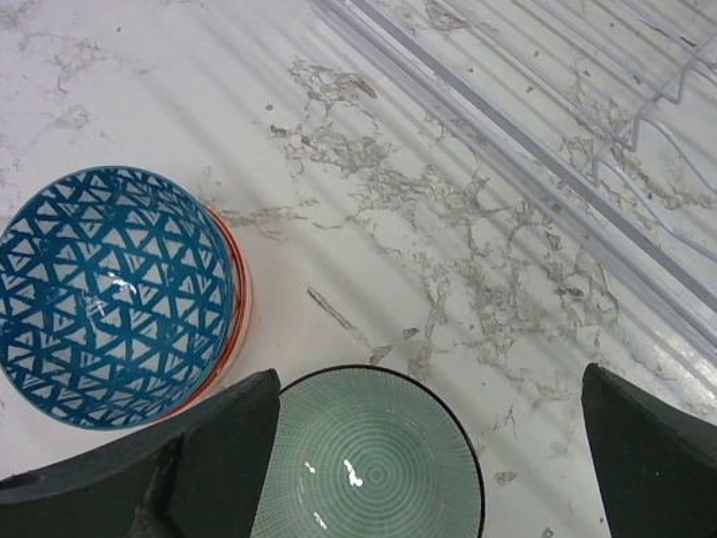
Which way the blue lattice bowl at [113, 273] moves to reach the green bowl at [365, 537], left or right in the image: right.
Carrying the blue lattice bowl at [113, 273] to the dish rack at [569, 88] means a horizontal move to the right in the frame.
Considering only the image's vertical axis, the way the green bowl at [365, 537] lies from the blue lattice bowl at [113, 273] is down.
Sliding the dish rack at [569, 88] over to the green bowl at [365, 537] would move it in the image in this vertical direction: down.
